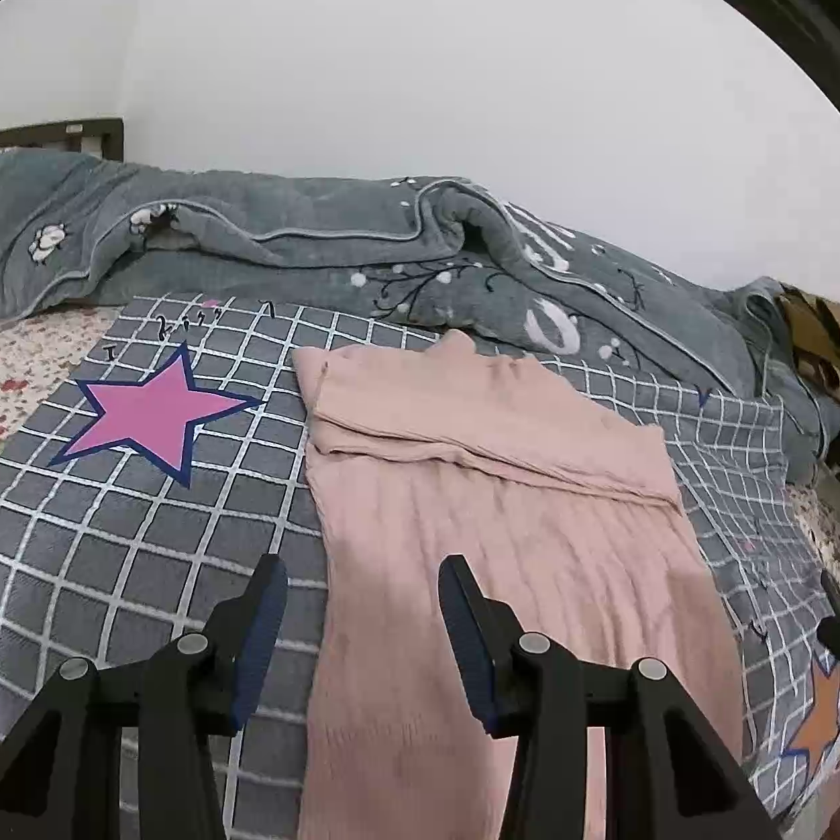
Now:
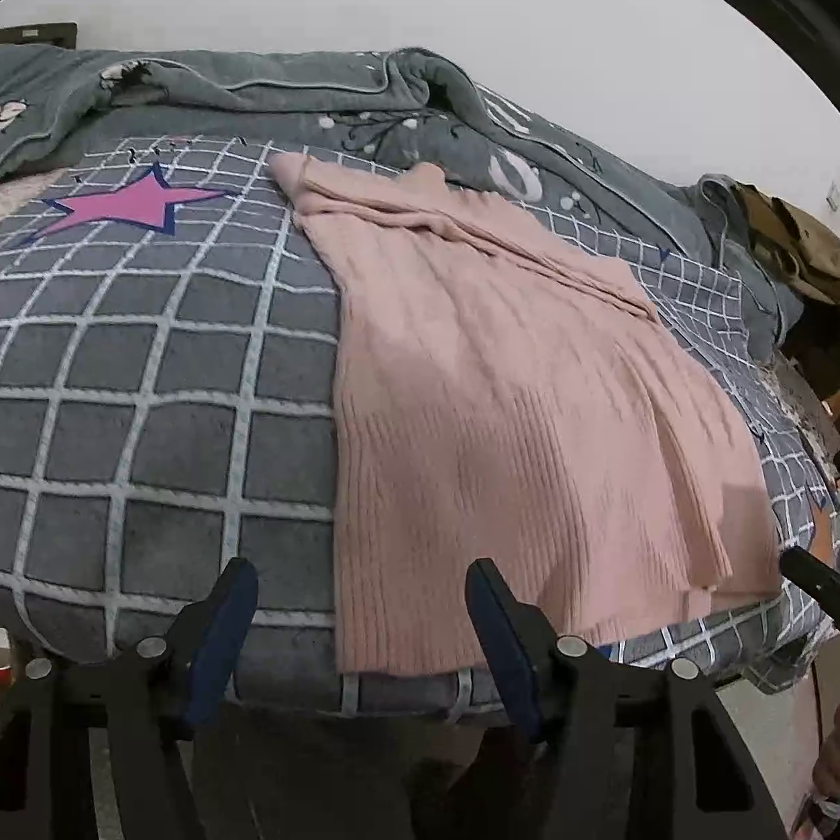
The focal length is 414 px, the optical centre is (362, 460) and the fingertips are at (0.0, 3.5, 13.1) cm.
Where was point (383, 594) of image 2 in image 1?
[330, 837]
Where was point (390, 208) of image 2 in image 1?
[403, 438]
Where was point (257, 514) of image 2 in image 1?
[248, 780]
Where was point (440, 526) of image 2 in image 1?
[380, 803]
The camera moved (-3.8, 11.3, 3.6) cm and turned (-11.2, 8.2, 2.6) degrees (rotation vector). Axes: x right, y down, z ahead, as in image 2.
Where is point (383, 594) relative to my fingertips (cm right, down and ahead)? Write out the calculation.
Match in image 1: (330, 837)
Lens distortion: too large to triangulate
Depth by eye ≈ 13.6 cm
Right of the camera ≈ 0.7 cm
Down from the camera ≈ 4.6 cm
From the fingertips = (right, down, depth) − fingertips = (0.7, 4.6, 13.6) − (0.0, 3.5, 13.1) = (0.7, 1.1, 0.5) cm
Between the fingers? maybe
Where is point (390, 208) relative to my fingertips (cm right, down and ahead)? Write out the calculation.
Match in image 1: (403, 438)
Lens distortion: too large to triangulate
Depth by eye ≈ 27.2 cm
Right of the camera ≈ 2.1 cm
Down from the camera ≈ -19.2 cm
From the fingertips = (right, down, depth) − fingertips = (2.1, -19.2, 27.2) − (0.0, 3.5, 13.1) = (2.1, -22.7, 14.1) cm
Between the fingers? no
